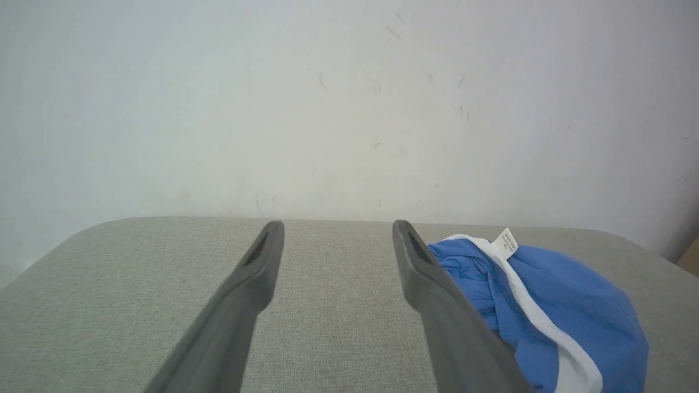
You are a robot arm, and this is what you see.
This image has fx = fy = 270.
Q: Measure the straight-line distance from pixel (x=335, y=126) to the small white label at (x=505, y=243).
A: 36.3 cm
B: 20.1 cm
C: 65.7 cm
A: A: 36.3 cm
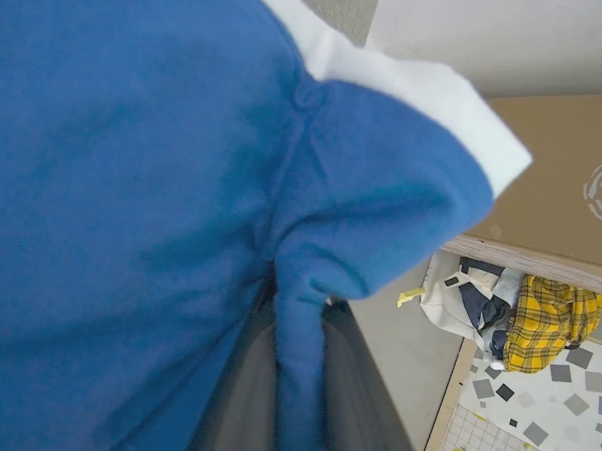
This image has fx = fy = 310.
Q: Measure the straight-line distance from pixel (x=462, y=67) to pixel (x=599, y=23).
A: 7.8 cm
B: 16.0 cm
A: B: 16.0 cm
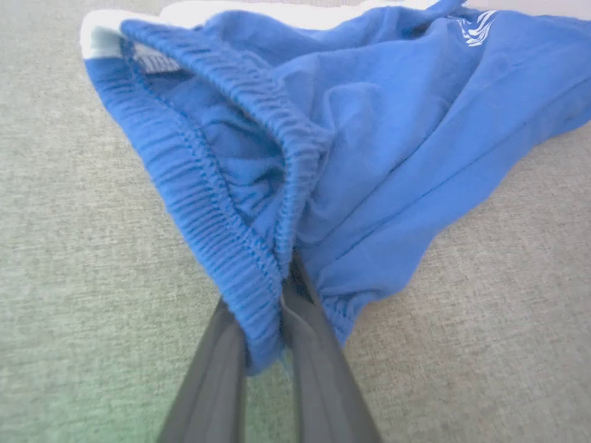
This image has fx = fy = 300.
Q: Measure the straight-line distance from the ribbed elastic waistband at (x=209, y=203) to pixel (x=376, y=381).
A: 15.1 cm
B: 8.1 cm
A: B: 8.1 cm
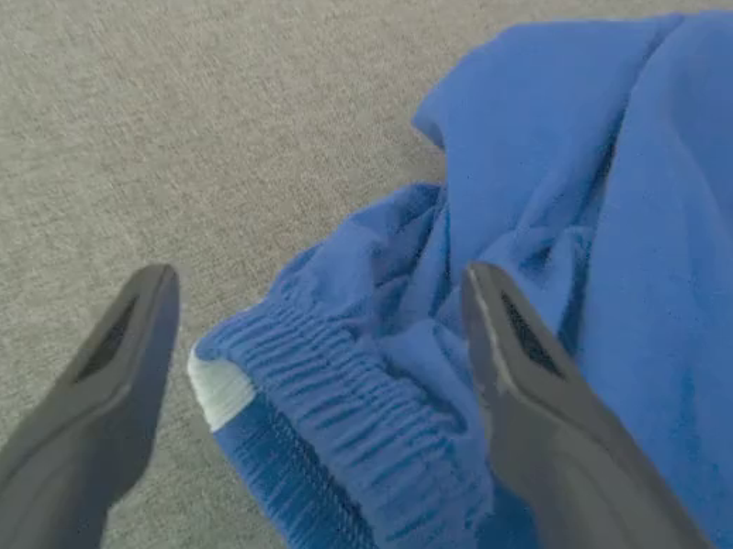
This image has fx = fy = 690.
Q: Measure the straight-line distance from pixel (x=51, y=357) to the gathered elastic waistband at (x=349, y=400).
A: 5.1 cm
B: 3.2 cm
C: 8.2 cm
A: C: 8.2 cm
